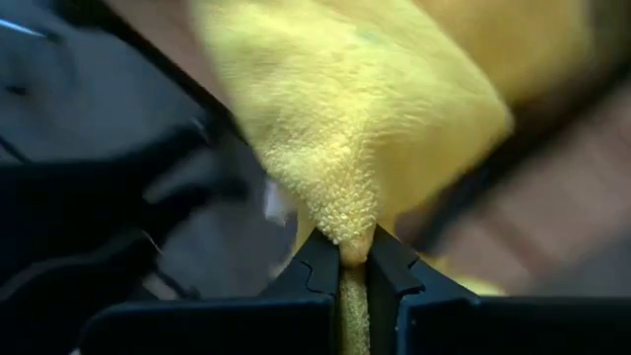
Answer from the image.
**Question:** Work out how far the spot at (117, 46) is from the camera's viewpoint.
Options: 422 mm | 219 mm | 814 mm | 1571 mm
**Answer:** 422 mm

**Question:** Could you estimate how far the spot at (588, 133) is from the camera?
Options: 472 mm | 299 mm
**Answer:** 299 mm

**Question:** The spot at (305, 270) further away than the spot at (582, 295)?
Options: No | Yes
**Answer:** No

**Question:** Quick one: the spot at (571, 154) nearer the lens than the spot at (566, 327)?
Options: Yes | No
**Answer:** No

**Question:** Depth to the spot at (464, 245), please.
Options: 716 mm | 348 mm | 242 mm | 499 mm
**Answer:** 348 mm

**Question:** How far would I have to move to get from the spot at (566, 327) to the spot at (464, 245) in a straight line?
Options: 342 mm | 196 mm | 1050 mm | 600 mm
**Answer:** 342 mm

